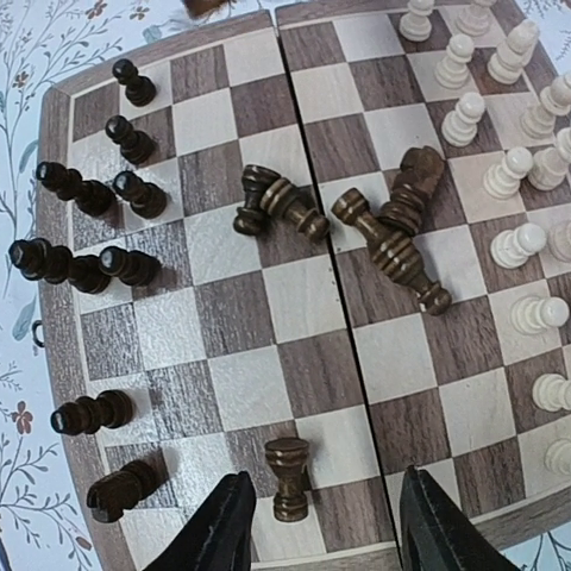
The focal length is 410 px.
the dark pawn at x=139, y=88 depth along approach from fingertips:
130 millimetres
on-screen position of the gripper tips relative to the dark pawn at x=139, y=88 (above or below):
below
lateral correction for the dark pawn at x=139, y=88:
left
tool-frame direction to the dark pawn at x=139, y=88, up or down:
up
